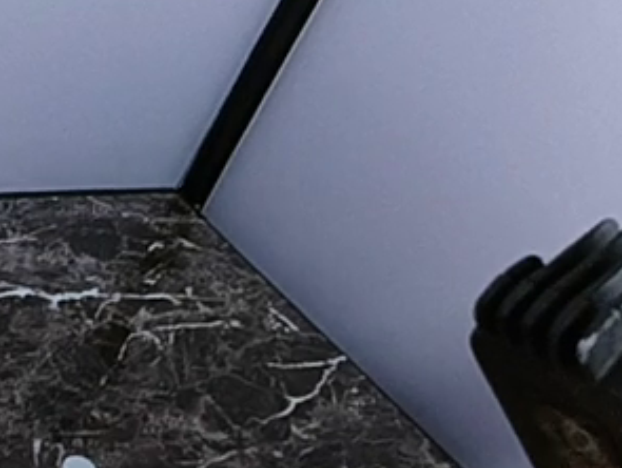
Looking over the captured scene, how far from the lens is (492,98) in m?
0.733

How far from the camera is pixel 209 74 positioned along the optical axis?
2.766 feet

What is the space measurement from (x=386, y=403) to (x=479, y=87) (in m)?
0.343

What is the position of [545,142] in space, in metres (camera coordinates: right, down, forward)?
(0.236, -0.095, 0.705)

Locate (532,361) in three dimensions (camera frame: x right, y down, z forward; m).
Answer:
(0.027, 0.015, 0.085)

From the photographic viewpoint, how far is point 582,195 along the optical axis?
68.6 cm

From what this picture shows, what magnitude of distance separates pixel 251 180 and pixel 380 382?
30.0 cm

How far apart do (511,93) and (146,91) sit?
0.392 meters

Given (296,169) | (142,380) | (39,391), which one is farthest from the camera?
(296,169)

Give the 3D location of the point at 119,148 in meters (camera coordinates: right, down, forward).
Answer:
(-0.218, -0.099, 0.805)

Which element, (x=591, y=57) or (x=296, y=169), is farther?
(x=296, y=169)

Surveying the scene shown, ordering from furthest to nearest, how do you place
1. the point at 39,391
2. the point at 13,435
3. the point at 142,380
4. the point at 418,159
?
the point at 418,159 > the point at 142,380 > the point at 39,391 > the point at 13,435

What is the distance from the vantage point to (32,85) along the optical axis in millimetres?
658

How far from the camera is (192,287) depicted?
0.719 metres

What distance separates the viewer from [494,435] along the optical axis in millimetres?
742

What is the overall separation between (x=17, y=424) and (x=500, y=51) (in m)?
0.578

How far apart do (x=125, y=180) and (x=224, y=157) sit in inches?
5.39

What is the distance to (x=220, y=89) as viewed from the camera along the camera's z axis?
873mm

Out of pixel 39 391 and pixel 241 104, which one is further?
pixel 241 104

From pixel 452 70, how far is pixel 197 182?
36.4 centimetres

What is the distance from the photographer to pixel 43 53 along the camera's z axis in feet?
2.110

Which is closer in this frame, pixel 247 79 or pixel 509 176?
pixel 509 176

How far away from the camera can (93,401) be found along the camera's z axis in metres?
0.509
